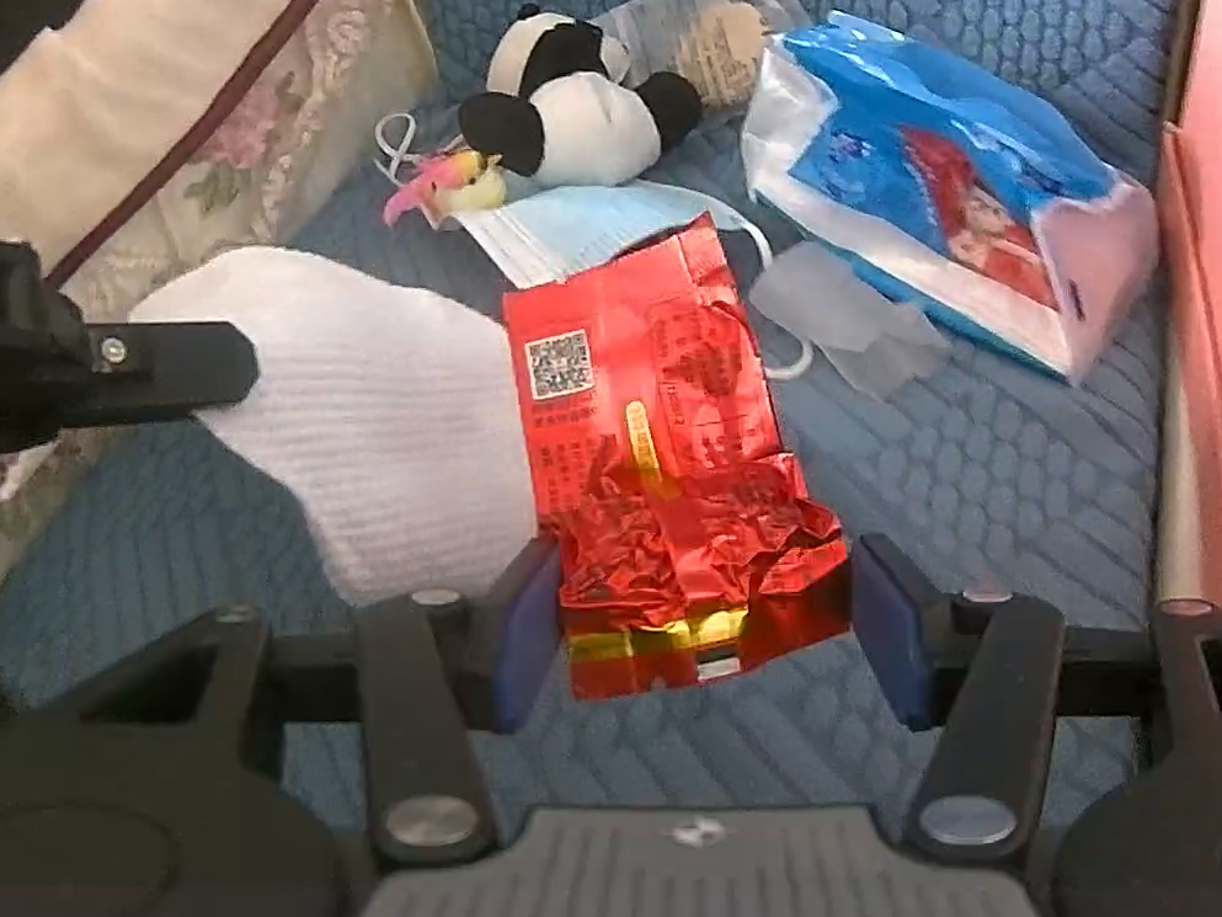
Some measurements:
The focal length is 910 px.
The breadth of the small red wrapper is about 4 centimetres.
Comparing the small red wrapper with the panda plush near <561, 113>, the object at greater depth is the panda plush.
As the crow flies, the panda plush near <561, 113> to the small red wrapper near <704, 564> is 25 centimetres.
